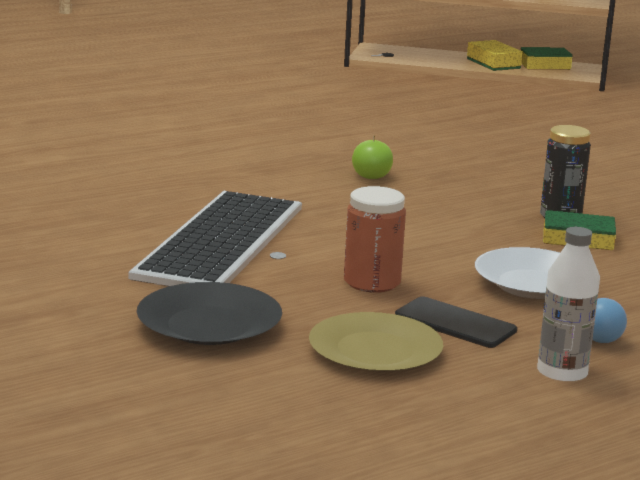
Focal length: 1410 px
### Tell me if the bottle at (x=569, y=310) is beyond 3 feet from the camera.
yep

### How far back from the lens is pixel (x=35, y=255)? [feet] Round it. Spell it out.
six feet

### Report the depth value at the plate at (x=518, y=270). [feet] Round it. Spell it out.
seven feet

### Depth check: which is nearer the camera, the jar at (x=566, y=169) or pixel (x=397, y=349)?
pixel (x=397, y=349)

### In terms of distance to the camera, which is greater: pixel (x=191, y=270) or pixel (x=82, y=440)?
pixel (x=191, y=270)

